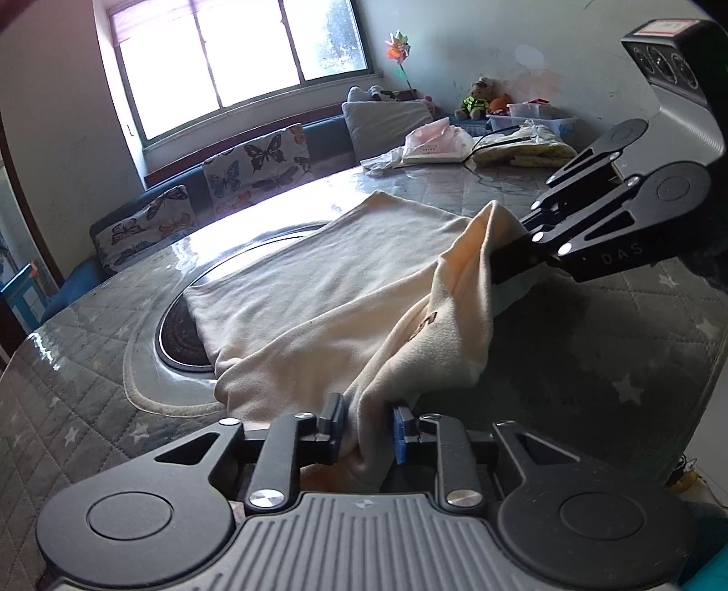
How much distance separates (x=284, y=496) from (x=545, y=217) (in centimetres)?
19.4

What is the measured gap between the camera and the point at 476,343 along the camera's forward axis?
0.14 m

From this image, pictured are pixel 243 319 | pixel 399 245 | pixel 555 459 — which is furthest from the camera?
pixel 399 245

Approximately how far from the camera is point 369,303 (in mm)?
213

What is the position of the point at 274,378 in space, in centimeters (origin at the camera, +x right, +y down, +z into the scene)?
(-5.2, 3.3, 18.4)

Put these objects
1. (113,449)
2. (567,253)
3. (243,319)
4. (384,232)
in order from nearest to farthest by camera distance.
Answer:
1. (567,253)
2. (113,449)
3. (243,319)
4. (384,232)

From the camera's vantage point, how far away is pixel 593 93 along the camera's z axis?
108.7 cm

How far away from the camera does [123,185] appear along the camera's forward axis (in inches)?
59.16

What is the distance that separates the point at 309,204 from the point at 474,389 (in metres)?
0.44

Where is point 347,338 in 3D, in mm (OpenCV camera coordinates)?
(-11, 11, 199)

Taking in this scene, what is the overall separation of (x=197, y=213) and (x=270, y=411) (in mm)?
1851

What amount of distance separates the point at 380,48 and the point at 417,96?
650 mm

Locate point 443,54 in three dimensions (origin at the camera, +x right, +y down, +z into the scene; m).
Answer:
(0.532, -1.824, 1.750)

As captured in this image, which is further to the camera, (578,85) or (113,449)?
(578,85)

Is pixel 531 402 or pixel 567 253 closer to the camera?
pixel 567 253

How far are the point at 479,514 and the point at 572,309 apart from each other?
20.2 centimetres

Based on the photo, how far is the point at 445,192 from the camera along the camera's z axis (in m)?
0.43

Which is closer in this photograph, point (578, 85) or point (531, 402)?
point (531, 402)

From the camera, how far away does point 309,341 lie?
19.8cm

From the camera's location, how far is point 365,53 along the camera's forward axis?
92.07 inches

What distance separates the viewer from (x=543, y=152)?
1.481 feet

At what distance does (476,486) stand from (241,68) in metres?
3.04

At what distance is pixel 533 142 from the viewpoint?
1.511 ft
